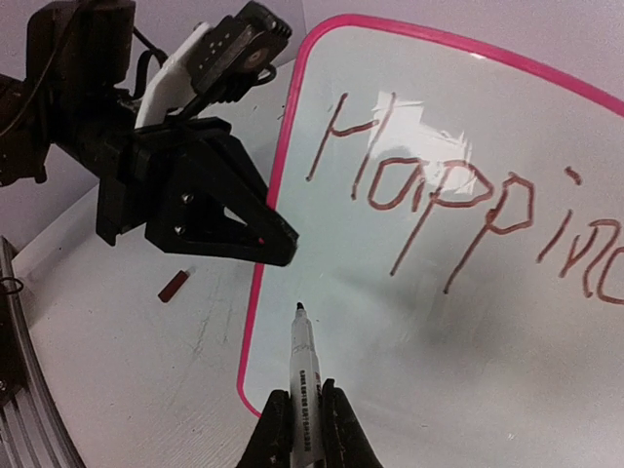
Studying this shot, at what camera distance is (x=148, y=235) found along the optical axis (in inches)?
7.19

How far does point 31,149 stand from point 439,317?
10.38 inches

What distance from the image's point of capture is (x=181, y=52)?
145 mm

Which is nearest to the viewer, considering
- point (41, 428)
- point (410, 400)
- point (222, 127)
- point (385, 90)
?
point (385, 90)

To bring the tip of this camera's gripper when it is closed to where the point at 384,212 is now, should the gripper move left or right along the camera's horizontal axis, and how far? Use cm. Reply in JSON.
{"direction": "right", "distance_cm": 3.4}

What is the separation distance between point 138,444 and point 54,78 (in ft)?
1.035

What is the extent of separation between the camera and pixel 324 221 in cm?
16.6

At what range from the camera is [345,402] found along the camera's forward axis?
0.275ft

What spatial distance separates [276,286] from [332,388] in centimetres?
10.7

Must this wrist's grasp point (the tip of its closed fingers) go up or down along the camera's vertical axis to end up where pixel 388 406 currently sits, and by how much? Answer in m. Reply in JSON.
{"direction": "down", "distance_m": 0.050}

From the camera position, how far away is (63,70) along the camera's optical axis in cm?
14.8

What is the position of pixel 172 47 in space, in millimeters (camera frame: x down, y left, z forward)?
(-333, 235, 499)

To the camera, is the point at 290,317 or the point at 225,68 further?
the point at 290,317

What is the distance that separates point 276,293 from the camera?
19.6 centimetres

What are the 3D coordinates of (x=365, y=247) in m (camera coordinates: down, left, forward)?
(0.006, -0.029, 0.158)

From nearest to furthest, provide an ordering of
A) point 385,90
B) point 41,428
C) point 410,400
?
point 385,90 < point 410,400 < point 41,428

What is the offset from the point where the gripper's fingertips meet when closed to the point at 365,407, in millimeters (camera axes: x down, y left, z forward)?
(55, -35, 93)

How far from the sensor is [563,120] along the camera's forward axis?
0.320 ft

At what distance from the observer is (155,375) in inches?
11.75

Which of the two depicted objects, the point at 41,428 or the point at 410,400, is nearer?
the point at 410,400

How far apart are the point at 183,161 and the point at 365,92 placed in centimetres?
9.3

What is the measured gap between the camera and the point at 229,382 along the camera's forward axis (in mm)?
292

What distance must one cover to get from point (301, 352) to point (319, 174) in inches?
3.41

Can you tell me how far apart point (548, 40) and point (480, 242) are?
45.0 cm

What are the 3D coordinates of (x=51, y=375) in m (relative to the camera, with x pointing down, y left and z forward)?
(0.170, 0.306, 0.301)

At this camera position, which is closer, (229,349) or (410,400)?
(410,400)

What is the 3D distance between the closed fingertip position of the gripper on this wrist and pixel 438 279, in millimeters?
83
